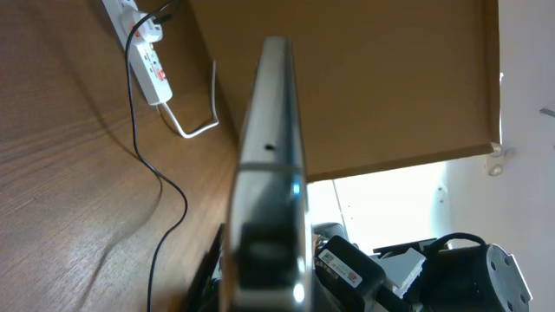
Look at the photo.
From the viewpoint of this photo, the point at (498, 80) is 79.5 centimeters away.
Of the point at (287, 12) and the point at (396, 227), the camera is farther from the point at (396, 227).
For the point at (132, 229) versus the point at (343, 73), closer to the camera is the point at (132, 229).
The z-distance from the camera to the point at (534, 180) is 236.7 centimeters.
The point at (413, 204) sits 272.5 centimeters from the camera.
